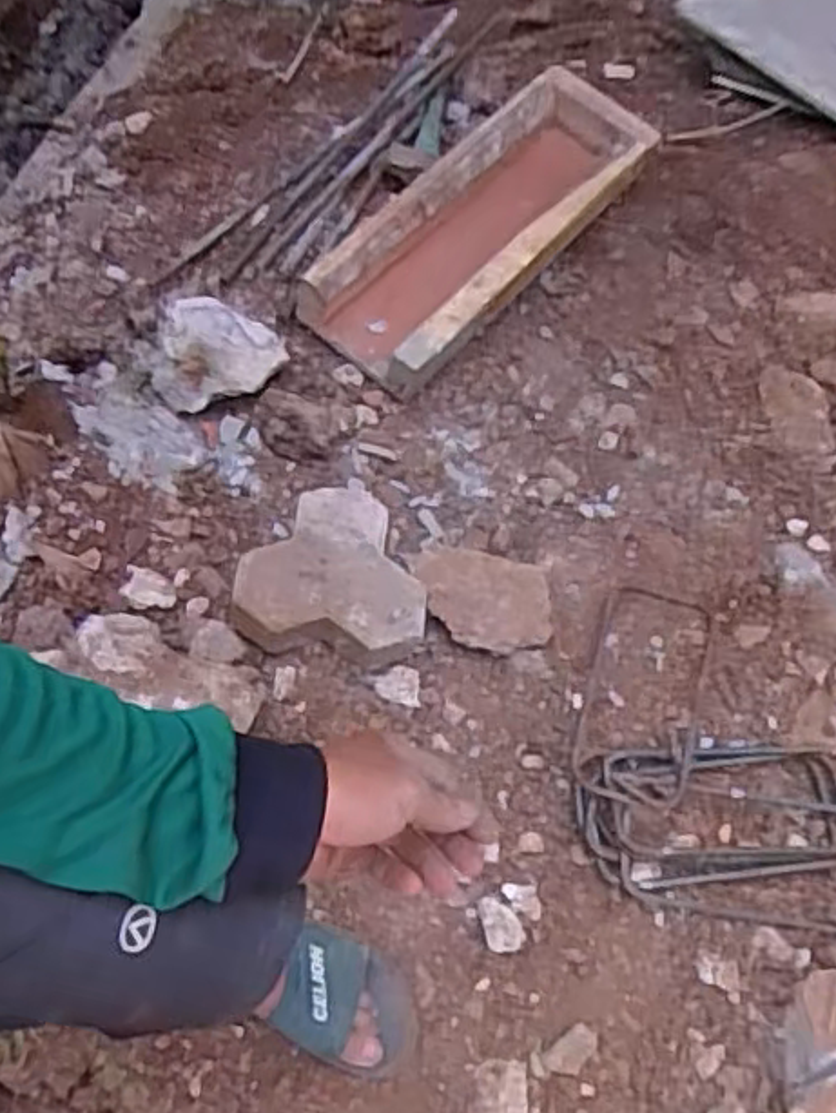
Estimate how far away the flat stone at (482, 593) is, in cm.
111.1
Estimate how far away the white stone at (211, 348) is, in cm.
124.4
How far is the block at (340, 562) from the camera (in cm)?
111.0
